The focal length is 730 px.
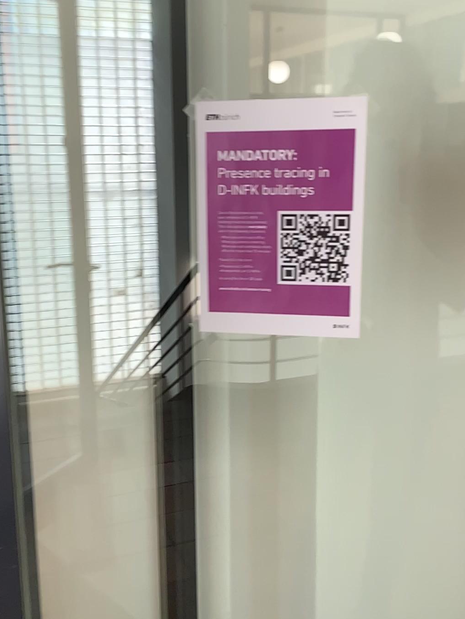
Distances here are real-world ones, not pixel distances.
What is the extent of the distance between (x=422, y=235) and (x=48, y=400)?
111cm

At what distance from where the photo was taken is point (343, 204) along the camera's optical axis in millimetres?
899

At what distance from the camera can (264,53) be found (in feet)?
4.57

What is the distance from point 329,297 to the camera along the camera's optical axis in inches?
36.8

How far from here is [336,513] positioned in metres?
1.64

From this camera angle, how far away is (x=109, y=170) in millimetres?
1593

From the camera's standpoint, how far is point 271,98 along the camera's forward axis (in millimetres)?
1363

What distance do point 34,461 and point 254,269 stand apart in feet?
4.30

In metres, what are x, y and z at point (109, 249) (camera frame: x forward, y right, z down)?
(1.64, -0.28, -0.14)

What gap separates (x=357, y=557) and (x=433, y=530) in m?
0.23

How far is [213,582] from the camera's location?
151cm

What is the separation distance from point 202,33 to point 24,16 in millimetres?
695

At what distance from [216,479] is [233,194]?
73 centimetres

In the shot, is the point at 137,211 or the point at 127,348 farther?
the point at 127,348

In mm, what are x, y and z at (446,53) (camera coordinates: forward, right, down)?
(1282, 375, -448)

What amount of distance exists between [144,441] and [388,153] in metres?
0.82

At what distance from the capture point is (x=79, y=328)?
179 centimetres

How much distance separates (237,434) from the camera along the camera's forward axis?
4.88 ft

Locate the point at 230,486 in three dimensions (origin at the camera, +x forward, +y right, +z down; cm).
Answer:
(149, 0, 36)
